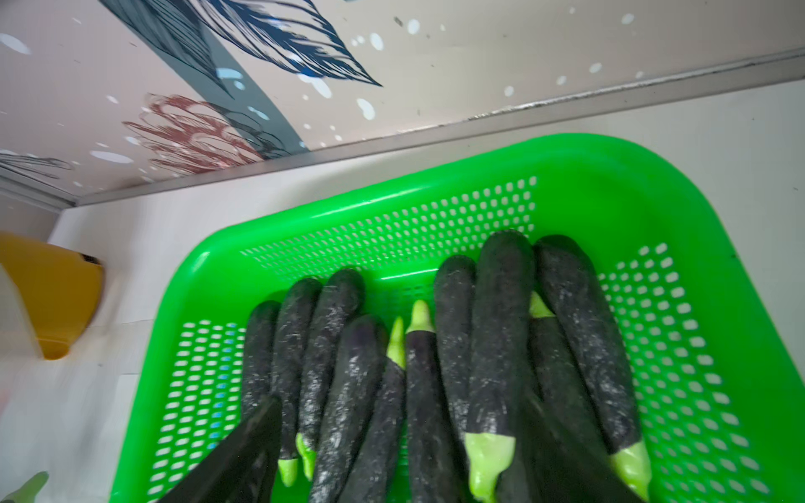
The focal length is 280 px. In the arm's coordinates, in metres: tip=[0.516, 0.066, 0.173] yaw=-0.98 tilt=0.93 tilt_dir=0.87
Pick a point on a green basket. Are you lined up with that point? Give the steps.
Green basket: at (588, 187)
Where the gripper would land if it went straight down: (460, 397)
Offset right in the picture ≈ 0.093 m
Offset up in the picture ≈ 0.111 m
Picture right, in the arm's axes = (cos(yaw), sin(yaw)) = (cos(-0.98), sin(-0.98)) = (0.557, -0.830)
Picture up, in the arm's axes = (-sin(yaw), cos(yaw)) = (0.830, 0.557)
Move = offset right * picture right + offset up * picture up = 0.093 * (0.557, -0.830) + 0.111 * (0.830, 0.557) = (0.144, -0.015) m
Goal = tip + move = (0.516, 0.066) + (0.144, -0.015) = (0.660, 0.051) m
Distance to move = sqrt(0.144^2 + (-0.015)^2) = 0.145 m
Lined up (within 0.02 m)? 0.145 >= 0.02, so no
